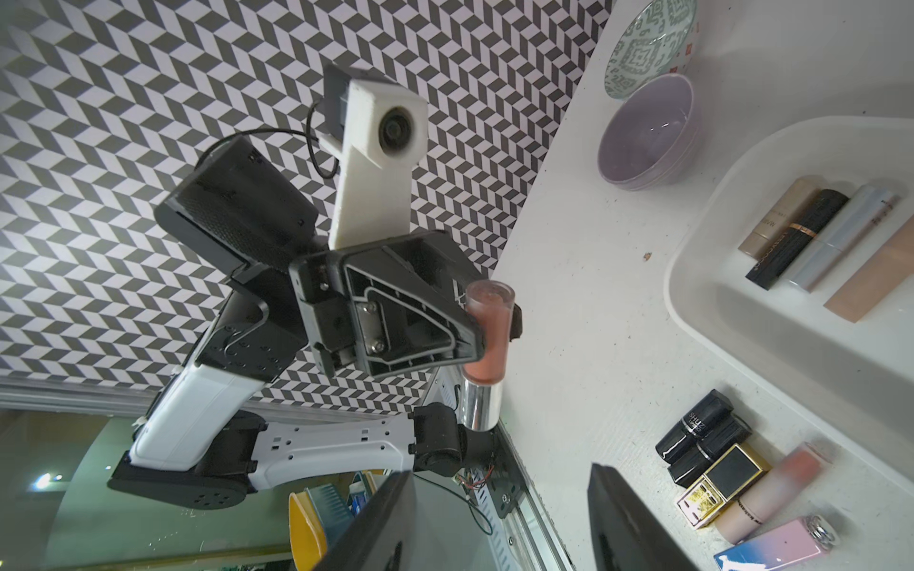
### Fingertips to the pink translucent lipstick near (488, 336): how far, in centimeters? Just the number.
6.0

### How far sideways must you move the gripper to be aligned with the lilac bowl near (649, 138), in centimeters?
20.5 to the right

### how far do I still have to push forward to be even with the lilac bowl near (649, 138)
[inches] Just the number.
14.8

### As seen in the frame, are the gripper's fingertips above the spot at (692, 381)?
no

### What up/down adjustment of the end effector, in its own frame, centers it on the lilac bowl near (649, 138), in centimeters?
7.6 up

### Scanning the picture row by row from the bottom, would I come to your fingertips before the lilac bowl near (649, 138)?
yes

